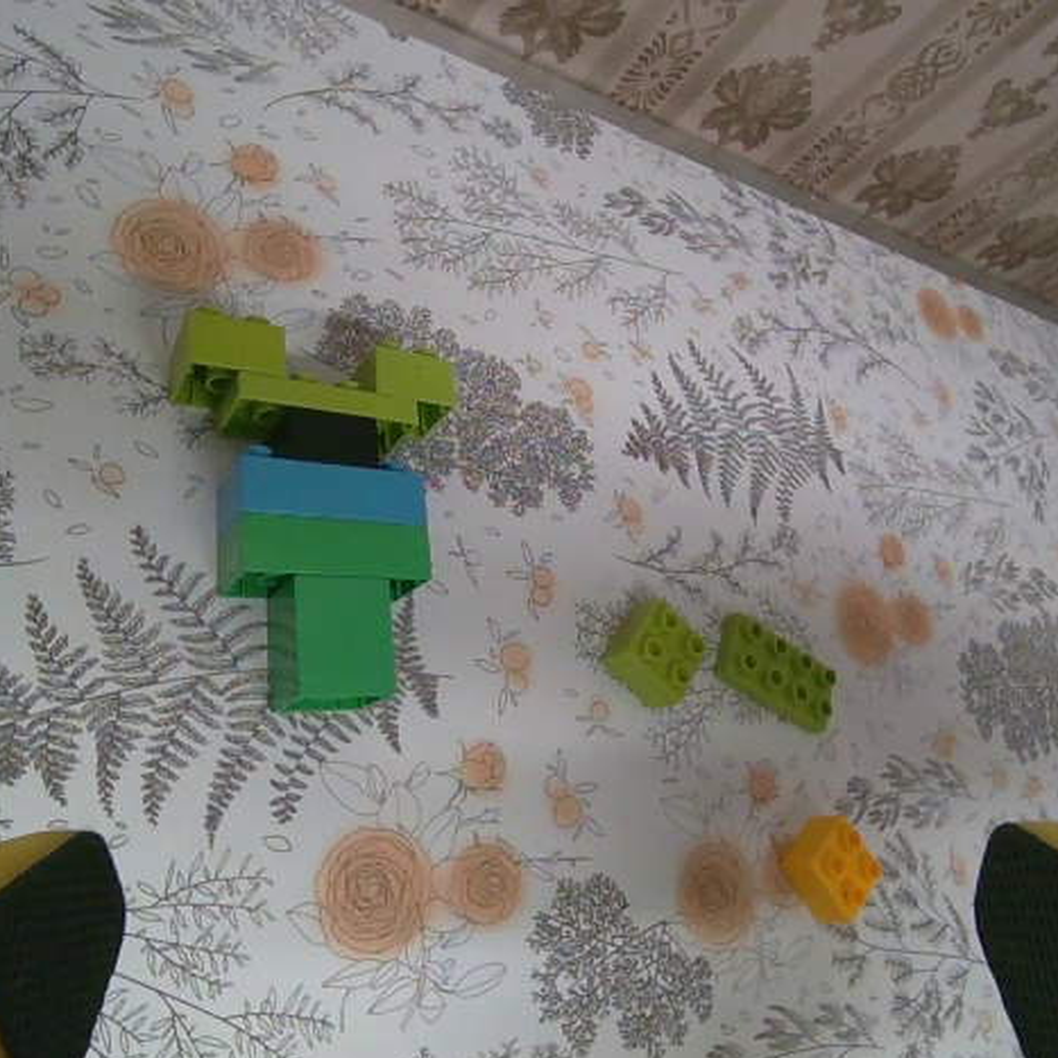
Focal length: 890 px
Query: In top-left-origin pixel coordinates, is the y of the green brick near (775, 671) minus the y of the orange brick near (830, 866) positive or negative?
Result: negative
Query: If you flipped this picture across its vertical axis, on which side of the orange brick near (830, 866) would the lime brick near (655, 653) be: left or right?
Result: right
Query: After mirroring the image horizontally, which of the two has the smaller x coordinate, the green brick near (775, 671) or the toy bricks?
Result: the green brick
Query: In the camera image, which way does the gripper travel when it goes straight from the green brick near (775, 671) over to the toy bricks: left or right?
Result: left
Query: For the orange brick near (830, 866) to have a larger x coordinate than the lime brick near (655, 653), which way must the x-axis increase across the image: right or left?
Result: right
